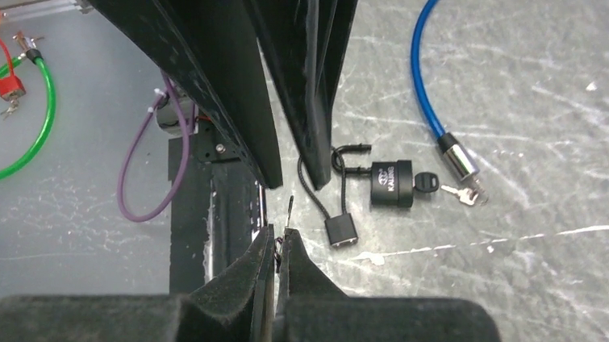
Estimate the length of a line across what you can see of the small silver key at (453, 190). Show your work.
Physical size ~ 4.3 cm
Opposite edges: (441, 185), (476, 199)
Size in pixels = sqrt((476 - 441)**2 + (199 - 185)**2) = 38 px
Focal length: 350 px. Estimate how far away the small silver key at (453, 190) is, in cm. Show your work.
Depth = focal length * physical size / size in pixels = 350 * 4.3 / 38 = 39.6 cm
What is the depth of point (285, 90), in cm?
9.9
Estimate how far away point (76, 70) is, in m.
0.580
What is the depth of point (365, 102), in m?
0.484
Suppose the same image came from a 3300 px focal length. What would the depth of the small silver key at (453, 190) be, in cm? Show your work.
Depth = focal length * physical size / size in pixels = 3300 * 4.3 / 38 = 373.4 cm
